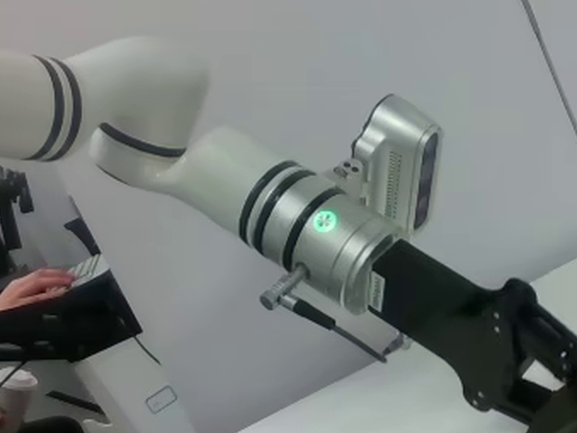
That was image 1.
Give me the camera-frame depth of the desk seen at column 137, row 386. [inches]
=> 72.1 in
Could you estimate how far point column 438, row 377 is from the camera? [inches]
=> 29.4 in
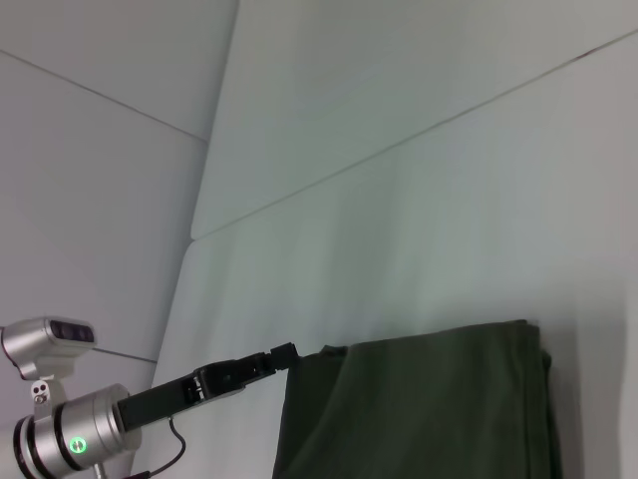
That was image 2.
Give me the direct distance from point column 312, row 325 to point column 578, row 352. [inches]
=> 11.7 in
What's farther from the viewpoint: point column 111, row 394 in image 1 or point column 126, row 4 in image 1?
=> Point column 111, row 394 in image 1
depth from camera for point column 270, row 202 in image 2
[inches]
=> 30.8 in
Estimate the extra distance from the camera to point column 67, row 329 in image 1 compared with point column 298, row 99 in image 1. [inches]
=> 30.6 in
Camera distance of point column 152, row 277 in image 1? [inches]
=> 33.8 in
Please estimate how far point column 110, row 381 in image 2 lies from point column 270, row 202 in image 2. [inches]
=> 16.2 in
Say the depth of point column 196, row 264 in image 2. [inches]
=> 37.8 in
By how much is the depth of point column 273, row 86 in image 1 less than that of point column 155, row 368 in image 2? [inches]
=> 5.2 in
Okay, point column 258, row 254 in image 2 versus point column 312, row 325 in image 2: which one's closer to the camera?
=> Point column 312, row 325 in image 2
